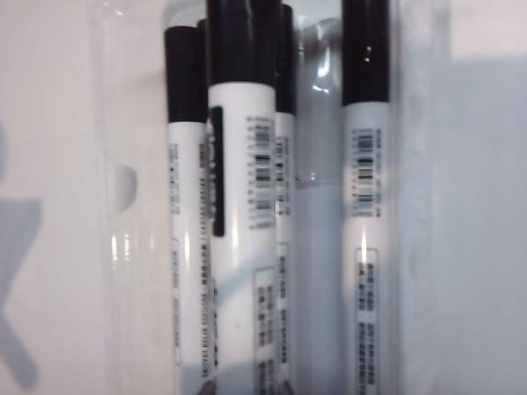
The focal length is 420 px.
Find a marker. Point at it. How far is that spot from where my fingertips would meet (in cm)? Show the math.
Where the fingertips would meet: at (245, 382), depth: about 9.6 cm
Marker: at (241, 26), depth: about 8.5 cm
Forward = object depth - fingertip depth = 8.5 - 9.6 = -1.1 cm
Right of the fingertips: about 0.0 cm
Down from the fingertips: about -7.6 cm
Total distance = sqrt(forward^2 + right^2 + down^2) = sqrt((-1.1)^2 + 0.0^2 + (-7.6)^2) = 7.7 cm
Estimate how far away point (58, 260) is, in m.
0.194
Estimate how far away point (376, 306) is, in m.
0.113
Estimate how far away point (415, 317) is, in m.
0.114
